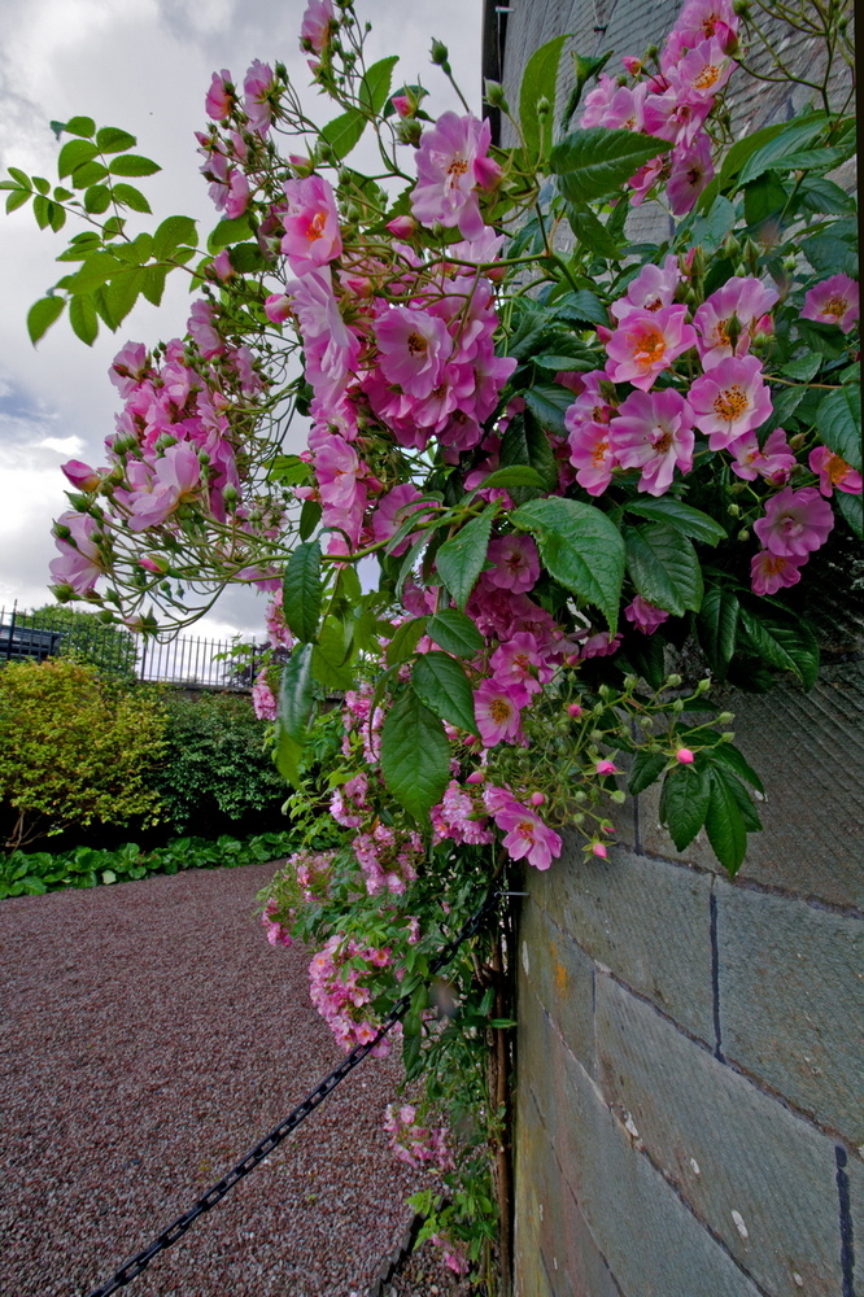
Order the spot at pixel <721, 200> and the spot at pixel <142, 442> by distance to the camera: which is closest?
The spot at pixel <721, 200> is closest.
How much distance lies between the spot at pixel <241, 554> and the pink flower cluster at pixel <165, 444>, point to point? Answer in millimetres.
Somewhere around 111 millimetres.
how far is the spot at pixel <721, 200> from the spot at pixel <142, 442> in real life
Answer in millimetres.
Straight line: 528 millimetres.
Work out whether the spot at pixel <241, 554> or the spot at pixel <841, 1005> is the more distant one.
Farther: the spot at pixel <241, 554>
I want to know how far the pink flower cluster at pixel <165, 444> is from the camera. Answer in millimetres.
About 677 millimetres.
